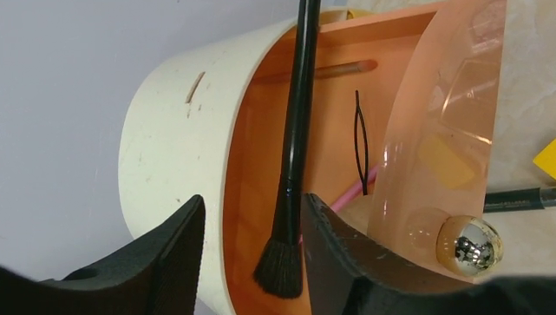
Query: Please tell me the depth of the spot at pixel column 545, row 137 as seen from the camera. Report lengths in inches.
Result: 11.9 inches
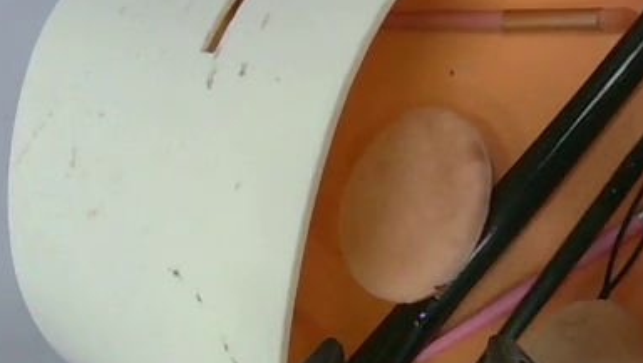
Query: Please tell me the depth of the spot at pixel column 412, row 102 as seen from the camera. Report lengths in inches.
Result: 9.1 inches
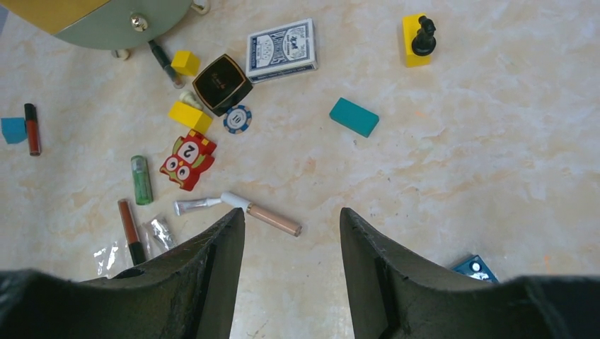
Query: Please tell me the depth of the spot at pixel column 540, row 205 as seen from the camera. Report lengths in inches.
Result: 10.9 inches
